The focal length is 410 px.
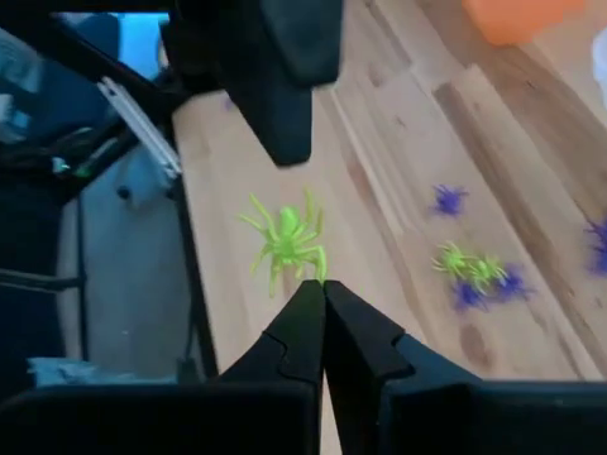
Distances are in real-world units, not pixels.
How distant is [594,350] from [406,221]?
16.2 cm

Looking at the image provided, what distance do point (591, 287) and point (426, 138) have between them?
0.575ft

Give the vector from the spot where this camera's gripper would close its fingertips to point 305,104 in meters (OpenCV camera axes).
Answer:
(-0.006, -0.060, 0.030)

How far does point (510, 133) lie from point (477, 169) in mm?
38

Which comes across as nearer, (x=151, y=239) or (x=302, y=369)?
(x=302, y=369)

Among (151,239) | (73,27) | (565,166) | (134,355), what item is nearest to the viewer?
(565,166)

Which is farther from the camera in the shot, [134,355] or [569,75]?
[134,355]

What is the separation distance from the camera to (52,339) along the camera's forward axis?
2.01 meters

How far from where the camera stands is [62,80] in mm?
1609

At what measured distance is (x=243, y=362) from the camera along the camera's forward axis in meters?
0.06

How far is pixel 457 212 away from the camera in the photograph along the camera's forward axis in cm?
34.6

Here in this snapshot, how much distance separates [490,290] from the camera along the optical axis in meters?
0.32

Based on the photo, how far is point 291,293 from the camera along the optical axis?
41.0 centimetres

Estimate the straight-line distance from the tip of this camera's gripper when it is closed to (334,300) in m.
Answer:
0.02

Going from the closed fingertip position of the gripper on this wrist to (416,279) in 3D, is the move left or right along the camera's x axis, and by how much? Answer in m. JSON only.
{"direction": "right", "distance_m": 0.089}

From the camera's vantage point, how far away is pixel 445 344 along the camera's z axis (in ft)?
1.06

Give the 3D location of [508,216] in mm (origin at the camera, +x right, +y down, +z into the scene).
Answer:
(160, -8, 325)

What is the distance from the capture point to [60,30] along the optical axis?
45.1 centimetres

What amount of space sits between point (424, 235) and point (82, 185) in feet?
1.96

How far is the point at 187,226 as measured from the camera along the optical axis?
518 mm

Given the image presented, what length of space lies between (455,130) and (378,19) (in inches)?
6.65

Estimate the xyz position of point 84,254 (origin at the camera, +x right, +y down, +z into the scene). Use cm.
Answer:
(-118.6, 14.7, 215.7)

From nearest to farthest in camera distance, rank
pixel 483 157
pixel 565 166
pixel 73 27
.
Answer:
pixel 565 166 → pixel 483 157 → pixel 73 27

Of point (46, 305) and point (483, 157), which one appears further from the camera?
point (46, 305)

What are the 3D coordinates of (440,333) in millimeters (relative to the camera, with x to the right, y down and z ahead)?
(108, 84, 328)

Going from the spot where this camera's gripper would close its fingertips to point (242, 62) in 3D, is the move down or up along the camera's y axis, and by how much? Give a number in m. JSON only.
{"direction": "up", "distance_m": 0.076}

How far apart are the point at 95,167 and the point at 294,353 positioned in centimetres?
70.9
